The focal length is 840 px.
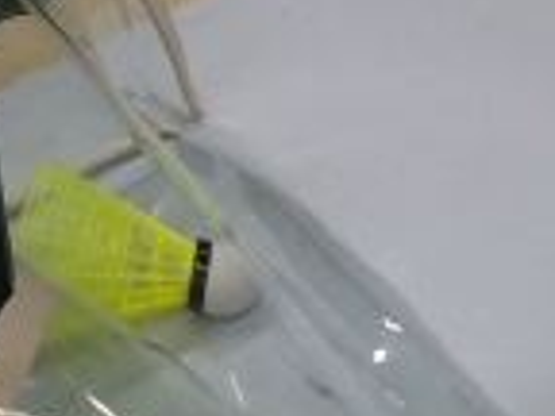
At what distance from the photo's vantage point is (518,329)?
0.920 feet

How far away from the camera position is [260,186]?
0.35 meters

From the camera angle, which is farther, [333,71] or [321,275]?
[333,71]

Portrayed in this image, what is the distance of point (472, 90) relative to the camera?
37.0 cm

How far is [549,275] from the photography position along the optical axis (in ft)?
0.96

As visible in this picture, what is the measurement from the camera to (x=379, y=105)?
37.3 cm

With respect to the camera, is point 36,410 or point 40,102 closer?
point 36,410

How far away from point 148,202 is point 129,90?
0.08 metres

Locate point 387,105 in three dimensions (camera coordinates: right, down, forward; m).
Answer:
(0.050, -0.046, 0.372)

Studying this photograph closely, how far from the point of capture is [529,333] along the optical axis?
0.28m

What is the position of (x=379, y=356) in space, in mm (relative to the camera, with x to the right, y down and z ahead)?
(35, 49, 282)

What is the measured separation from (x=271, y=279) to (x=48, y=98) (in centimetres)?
16.7

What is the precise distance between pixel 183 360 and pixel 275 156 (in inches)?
4.20

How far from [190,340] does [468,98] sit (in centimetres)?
16.5

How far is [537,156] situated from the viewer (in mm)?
336

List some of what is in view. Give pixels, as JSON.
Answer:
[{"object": "clear bag", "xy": [314, 371]}]

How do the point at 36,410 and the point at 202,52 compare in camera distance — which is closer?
the point at 36,410

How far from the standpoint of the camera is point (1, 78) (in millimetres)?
431
